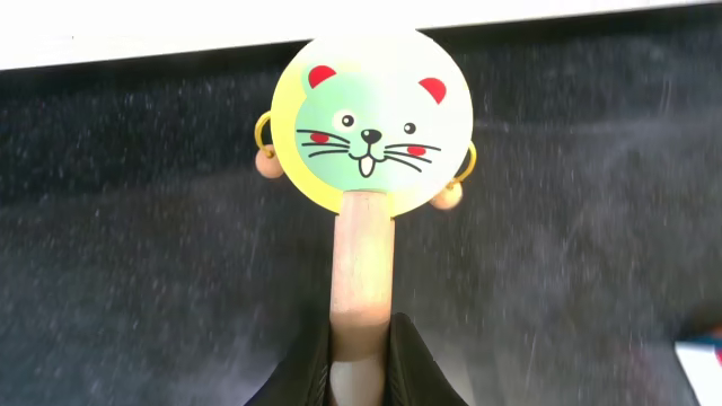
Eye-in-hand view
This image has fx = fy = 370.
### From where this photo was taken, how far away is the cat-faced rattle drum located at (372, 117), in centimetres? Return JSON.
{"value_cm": 9.2}

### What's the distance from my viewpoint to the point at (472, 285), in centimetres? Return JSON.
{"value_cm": 22.6}

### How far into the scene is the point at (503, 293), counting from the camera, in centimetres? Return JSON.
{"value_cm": 22.7}

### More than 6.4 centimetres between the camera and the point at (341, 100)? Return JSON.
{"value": true}

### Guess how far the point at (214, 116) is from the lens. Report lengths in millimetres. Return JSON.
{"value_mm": 242}

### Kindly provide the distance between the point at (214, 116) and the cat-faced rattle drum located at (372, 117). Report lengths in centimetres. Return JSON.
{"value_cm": 18.3}

